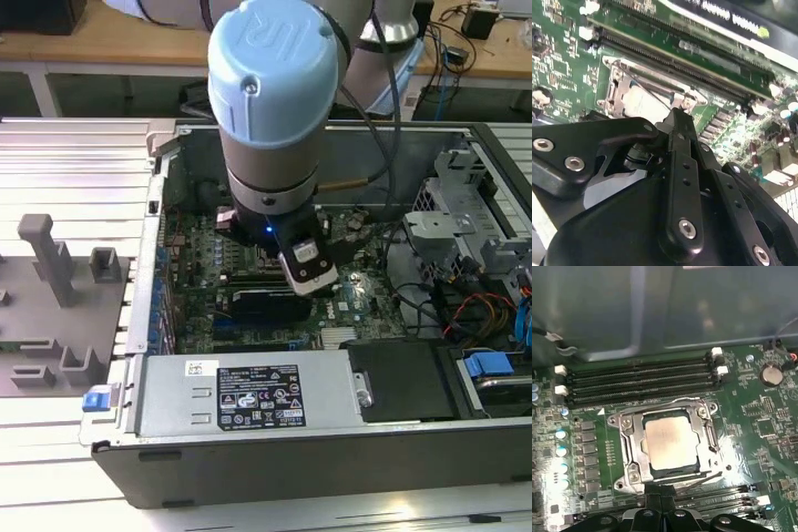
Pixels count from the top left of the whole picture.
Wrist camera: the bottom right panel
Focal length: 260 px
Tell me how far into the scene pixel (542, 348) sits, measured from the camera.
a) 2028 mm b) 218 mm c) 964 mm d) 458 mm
b
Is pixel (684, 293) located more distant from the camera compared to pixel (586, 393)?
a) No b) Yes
a
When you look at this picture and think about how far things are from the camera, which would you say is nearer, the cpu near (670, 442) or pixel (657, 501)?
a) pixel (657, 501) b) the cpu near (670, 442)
a
